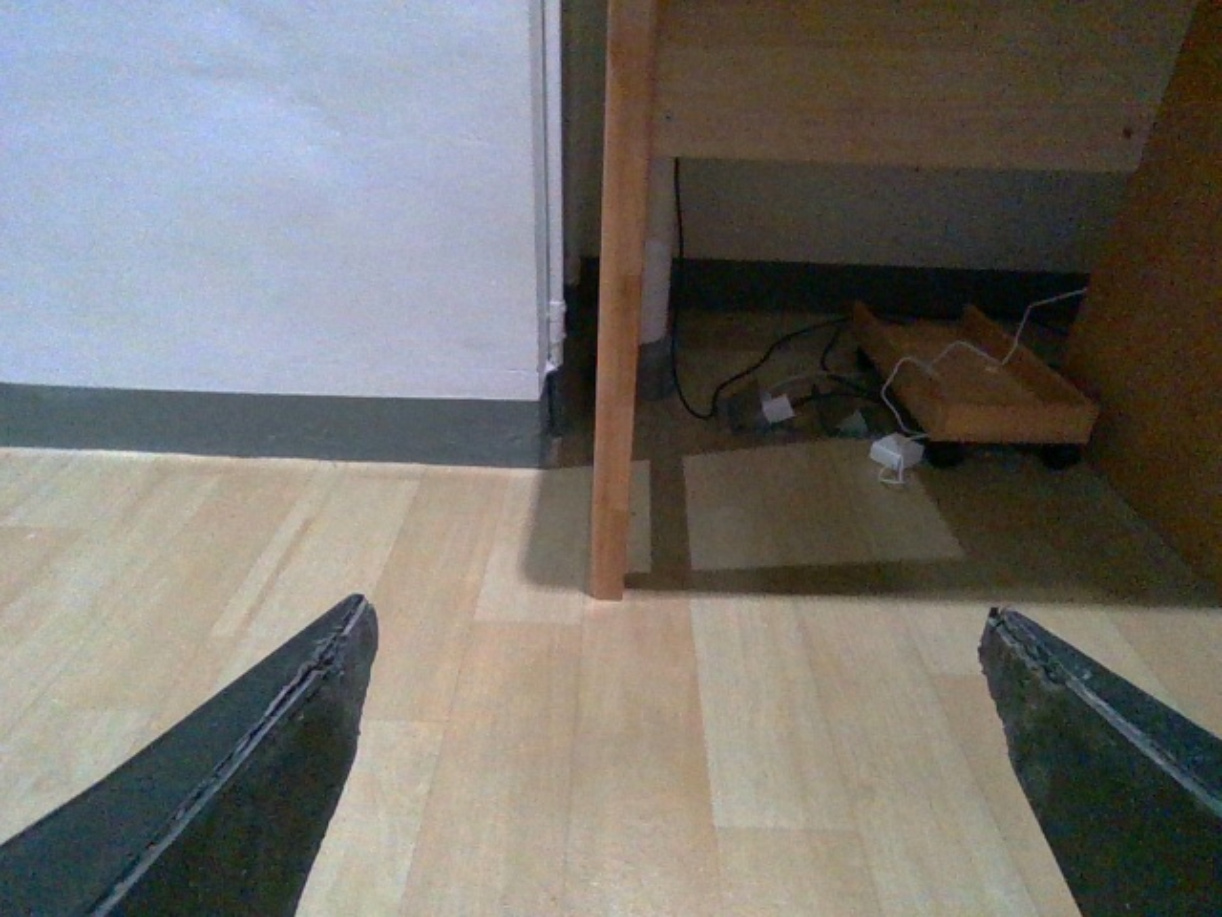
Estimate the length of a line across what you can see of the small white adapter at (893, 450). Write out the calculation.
Physical size ~ 7.3 cm
Endpoints: (875, 441), (920, 464)
Size in pixels = sqrt((920 - 875)**2 + (464 - 441)**2) = 51 px
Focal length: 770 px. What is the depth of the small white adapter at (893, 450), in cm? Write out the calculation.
Distance from the camera = focal length * physical size / size in pixels = 770 * 7.3 / 51 = 110.2 cm
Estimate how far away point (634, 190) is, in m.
0.680
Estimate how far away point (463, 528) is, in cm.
100.6
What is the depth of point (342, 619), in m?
0.089
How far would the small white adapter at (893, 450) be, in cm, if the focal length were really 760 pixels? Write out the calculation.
Distance from the camera = focal length * physical size / size in pixels = 760 * 7.3 / 51 = 108.8 cm
